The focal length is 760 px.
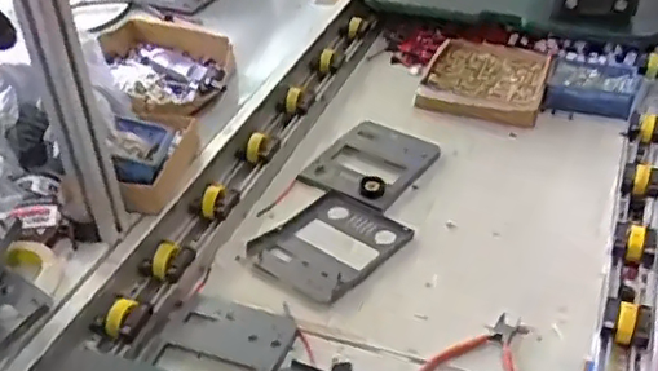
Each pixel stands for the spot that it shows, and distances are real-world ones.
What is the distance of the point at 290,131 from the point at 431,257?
0.335 m

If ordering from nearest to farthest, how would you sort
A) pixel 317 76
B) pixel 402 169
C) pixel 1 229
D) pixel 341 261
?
pixel 1 229
pixel 341 261
pixel 402 169
pixel 317 76

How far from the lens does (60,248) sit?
2.992 feet

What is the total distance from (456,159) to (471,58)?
346mm

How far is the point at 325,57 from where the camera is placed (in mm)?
1419

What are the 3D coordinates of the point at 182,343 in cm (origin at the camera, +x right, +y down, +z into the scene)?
(-17.2, 18.6, 89.5)

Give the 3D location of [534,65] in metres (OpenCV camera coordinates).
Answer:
(0.396, -0.232, 1.454)

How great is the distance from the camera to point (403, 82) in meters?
1.506

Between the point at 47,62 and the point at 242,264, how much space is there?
366mm

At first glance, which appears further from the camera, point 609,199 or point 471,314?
point 609,199

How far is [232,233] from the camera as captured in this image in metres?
1.050

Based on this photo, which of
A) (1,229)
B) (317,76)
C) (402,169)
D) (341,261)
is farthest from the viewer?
(317,76)

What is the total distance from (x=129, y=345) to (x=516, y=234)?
54.1cm

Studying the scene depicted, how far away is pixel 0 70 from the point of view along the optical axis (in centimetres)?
103.4

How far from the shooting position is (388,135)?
126.2cm

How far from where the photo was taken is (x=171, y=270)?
944 mm

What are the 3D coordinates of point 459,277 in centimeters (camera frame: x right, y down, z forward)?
(17.6, 12.3, 101.2)

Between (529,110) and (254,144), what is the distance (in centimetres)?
50.2

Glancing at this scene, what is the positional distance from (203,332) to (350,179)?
358 millimetres

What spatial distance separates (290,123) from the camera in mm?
1214

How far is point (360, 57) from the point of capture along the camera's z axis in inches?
60.71

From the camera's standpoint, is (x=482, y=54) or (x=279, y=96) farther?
(x=482, y=54)

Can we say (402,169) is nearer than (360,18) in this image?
Yes
